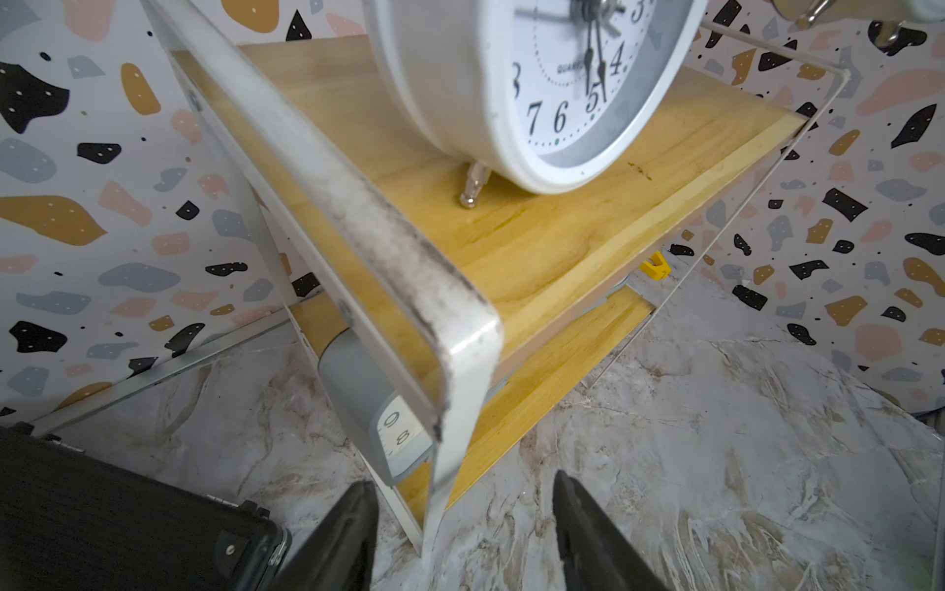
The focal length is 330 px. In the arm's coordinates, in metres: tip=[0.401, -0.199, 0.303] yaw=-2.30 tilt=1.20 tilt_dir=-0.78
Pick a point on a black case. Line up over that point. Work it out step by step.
Black case: at (100, 528)
Spot straight below the gripper: (467, 494)
Gap right in the picture ~ -0.265 m
Gap up in the picture ~ 0.027 m, ignoring height (the point only appears below the landing spot because of the viewpoint)
Picture right, in the arm's axes = (cos(yaw), sin(yaw)) = (cos(-2.30), sin(-2.30)) = (-0.666, -0.746)
Picture up, in the arm's axes = (-sin(yaw), cos(yaw)) = (0.746, -0.666)
Move = gap right * picture right + gap up * picture up = -0.265 * (-0.666, -0.746) + 0.027 * (0.746, -0.666) = (0.197, 0.180) m
Goal = tip + move = (0.401, -0.199) + (0.197, 0.180) = (0.598, -0.019) m
Distance to move = sqrt(0.197**2 + 0.180**2) = 0.267 m
Already lined up (within 0.02 m)? 0.267 >= 0.02, so no
